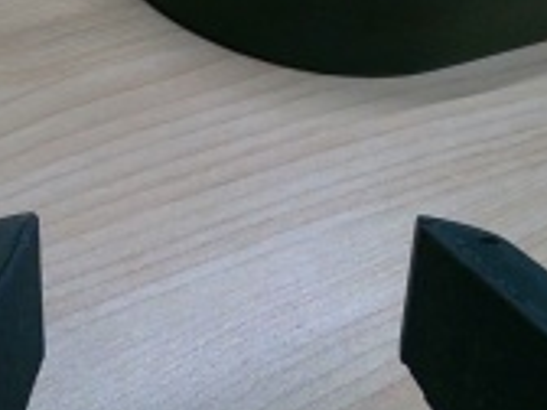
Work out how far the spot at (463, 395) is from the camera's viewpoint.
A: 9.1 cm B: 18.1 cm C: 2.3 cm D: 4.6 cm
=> A
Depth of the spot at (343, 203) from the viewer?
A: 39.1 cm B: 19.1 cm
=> B
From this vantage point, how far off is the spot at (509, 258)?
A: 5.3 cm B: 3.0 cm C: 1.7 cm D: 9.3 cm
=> D
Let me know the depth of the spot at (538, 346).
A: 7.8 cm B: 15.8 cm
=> A
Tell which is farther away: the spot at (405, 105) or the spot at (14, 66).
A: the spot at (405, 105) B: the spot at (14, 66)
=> A
